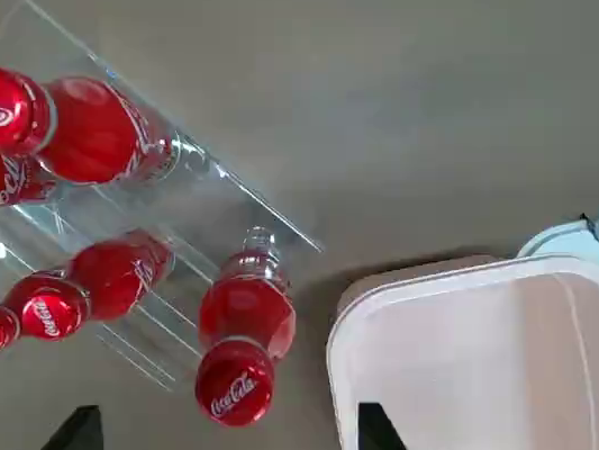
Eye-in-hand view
| fingertip-to-red bottle seen at (80, 125) displacement | left 6.5 cm / up 10.4 cm / forward 3.6 cm |
| forward distance from the fingertips along the gripper's pointing direction to the Coca-Cola bottle seen at (110, 275) | 11.7 cm |
| left or right from the gripper to the Coca-Cola bottle seen at (110, 275) | left |
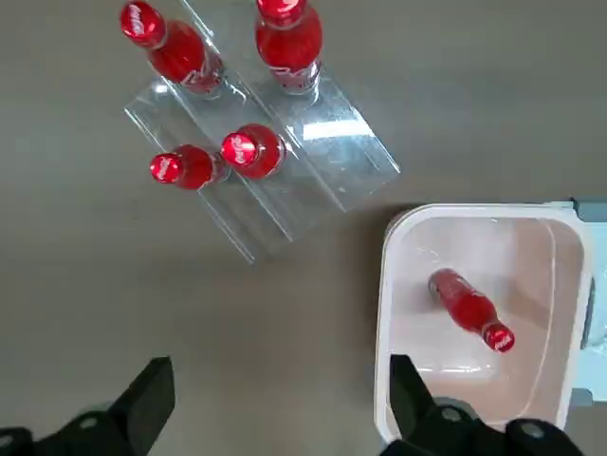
| fingertip-to-Coca-Cola bottle seen at (188, 168) displacement | left 10.6 cm / up 9.0 cm / forward 21.5 cm |
| forward distance from the fingertips along the gripper's pointing direction to the red bottle seen at (470, 309) | 28.8 cm |
| left or right from the gripper to the red bottle seen at (470, 309) | right |
